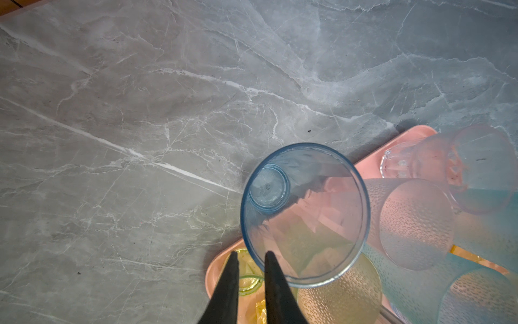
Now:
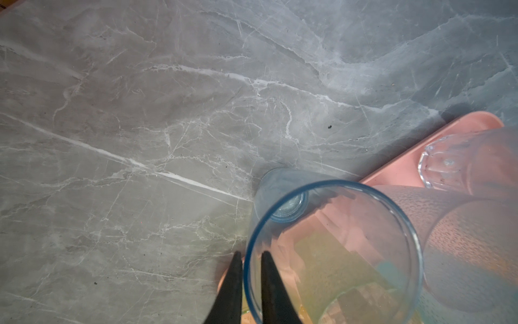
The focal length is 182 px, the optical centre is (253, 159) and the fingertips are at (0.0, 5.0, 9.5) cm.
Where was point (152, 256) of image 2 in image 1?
[141, 244]
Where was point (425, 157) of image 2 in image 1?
[384, 160]
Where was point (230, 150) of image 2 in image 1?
[223, 146]
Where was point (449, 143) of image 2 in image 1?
[401, 147]
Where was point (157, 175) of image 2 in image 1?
[154, 165]
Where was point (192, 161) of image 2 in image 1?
[188, 154]
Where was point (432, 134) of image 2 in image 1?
[389, 141]
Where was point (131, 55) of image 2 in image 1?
[140, 58]
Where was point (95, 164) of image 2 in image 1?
[94, 152]
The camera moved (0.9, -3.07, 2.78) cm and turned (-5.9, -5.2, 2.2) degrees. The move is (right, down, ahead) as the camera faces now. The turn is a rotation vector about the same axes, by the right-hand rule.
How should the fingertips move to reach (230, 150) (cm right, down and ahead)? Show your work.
Same point in image 1: (223, 146)
Lens distortion: small
Corrected for the turn = (223, 146) rotated by (5.9, 5.2, -2.2) degrees = (239, 128)
Parallax in y = 128 − 150 = -22 px
Pixels from centre = 128 − 159 = -31 px
Depth = (focal length × move down − pixels from centre × move ahead) ÷ parallax = (182 × (-3.07) − (-31) × 2.78) ÷ (-22) = (-558.74 − (-86.18)) ÷ (-22) = -472.56 ÷ (-22) = 21.5 cm
Right of the camera = (x − centre x) × depth ÷ focal length = (230 − 253) × 21.5 ÷ 182 = -2.7 cm
Down from the camera = (y − centre y) × depth ÷ focal length = (150 − 159) × 21.5 ÷ 182 = -1.1 cm
From the fingertips = (right, down, depth) − fingertips = (-2.7, -1.1, 21.5) − (0.0, 5.0, 9.5) = (-2.7, -6.1, 12.0) cm
Between the fingers? no
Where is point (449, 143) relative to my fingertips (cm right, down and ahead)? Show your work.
Same point in image 1: (401, 147)
Lens distortion: small
Corrected for the turn = (401, 147) rotated by (5.9, 5.2, -2.2) degrees = (432, 120)
Parallax in y = 120 − 143 = -23 px
Pixels from centre = 120 − 159 = -39 px
Depth = (focal length × move down − pixels from centre × move ahead) ÷ parallax = (182 × (-3.07) − (-39) × 2.78) ÷ (-23) = (-558.74 − (-108.42)) ÷ (-23) = -450.32 ÷ (-23) = 19.6 cm
Right of the camera ≈ 21.2 cm
Down from the camera ≈ -1.5 cm
From the fingertips = (right, down, depth) − fingertips = (21.2, -1.5, 19.6) − (0.0, 5.0, 9.5) = (21.2, -6.5, 10.1) cm
Between the fingers? no
